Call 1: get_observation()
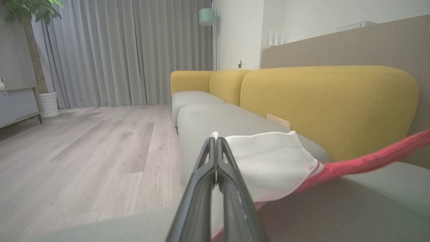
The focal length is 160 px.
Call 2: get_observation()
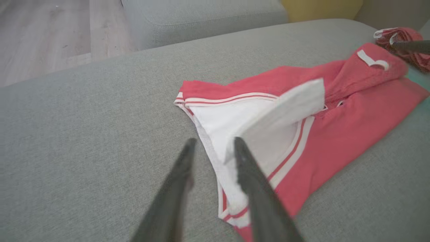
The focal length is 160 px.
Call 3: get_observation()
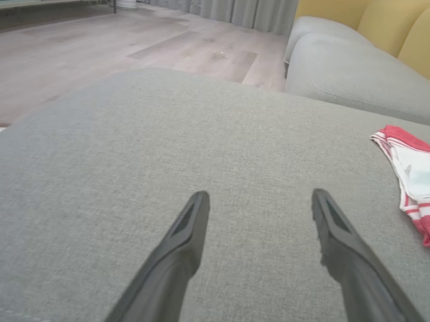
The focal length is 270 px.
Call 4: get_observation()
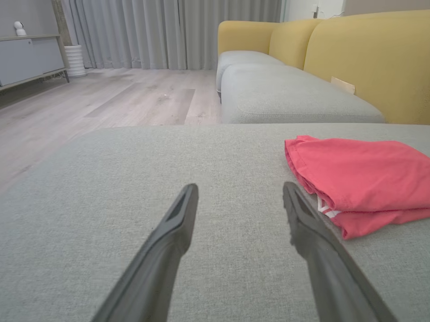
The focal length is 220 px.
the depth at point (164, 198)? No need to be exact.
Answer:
0.3 m
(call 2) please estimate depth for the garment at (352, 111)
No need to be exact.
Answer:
0.2 m
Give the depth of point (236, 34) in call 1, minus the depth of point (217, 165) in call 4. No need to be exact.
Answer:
2.0 m
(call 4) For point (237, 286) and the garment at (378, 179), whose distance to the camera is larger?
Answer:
The garment at (378, 179)
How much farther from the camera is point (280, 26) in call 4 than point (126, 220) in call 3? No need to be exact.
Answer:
2.0 m
